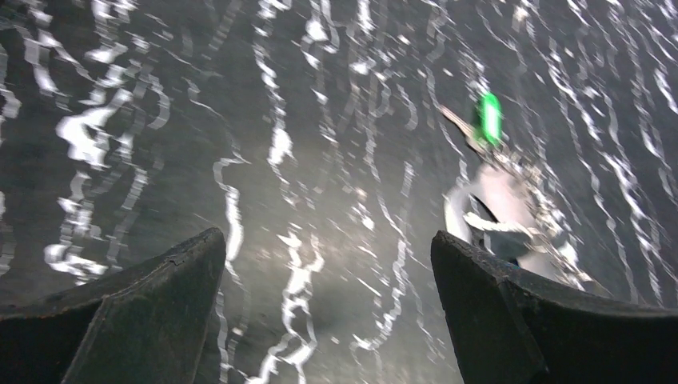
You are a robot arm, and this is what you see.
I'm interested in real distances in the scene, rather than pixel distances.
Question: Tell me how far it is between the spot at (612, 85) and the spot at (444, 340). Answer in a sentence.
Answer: In the real scene, the spot at (612, 85) and the spot at (444, 340) are separated by 327 mm, point to point.

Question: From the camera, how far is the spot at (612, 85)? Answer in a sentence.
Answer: Measured from the camera, the spot at (612, 85) is 357 mm away.

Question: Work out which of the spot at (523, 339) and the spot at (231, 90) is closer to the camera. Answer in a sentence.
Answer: For the spot at (523, 339) versus the spot at (231, 90), closer to the camera is the spot at (523, 339).

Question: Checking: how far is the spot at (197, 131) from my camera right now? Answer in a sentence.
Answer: The camera's distance to the spot at (197, 131) comes out to 239 mm.

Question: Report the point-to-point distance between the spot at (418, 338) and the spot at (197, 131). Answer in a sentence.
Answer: The actual distance between the spot at (418, 338) and the spot at (197, 131) is close to 208 mm.

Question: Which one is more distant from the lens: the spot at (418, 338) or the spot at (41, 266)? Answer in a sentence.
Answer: Checking the spot at (418, 338) against the spot at (41, 266), the farther from the camera turns out to be the spot at (418, 338).

